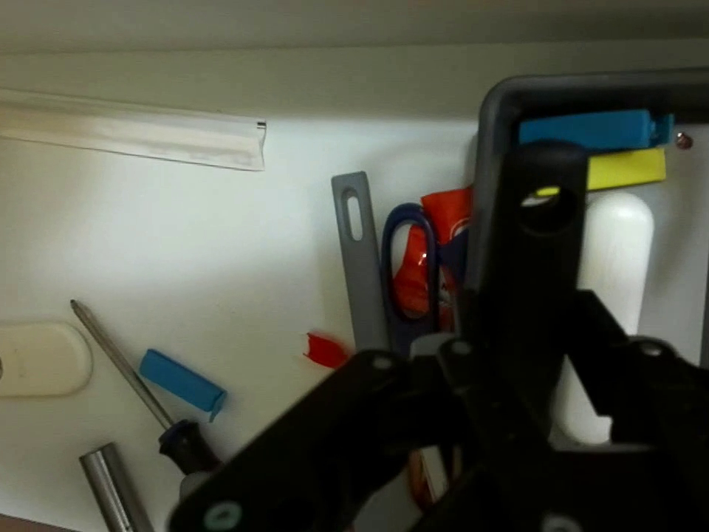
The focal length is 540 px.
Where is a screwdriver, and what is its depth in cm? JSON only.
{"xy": [181, 440], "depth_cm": 32.0}
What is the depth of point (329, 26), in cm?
25.7
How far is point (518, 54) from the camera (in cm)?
25.3
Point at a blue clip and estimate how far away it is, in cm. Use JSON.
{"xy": [174, 377], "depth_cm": 32.6}
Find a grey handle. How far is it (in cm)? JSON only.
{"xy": [348, 185], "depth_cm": 27.3}
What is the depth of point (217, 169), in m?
0.305
